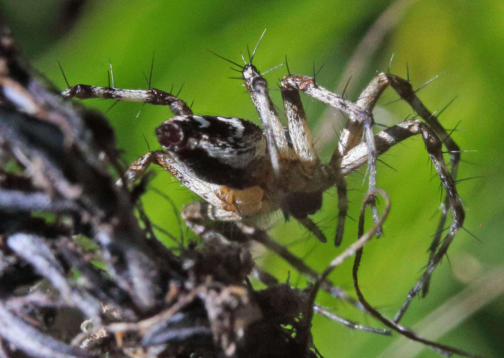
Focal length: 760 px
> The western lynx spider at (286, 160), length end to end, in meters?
0.015 m.
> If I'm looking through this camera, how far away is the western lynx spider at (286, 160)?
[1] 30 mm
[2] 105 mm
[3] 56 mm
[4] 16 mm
1
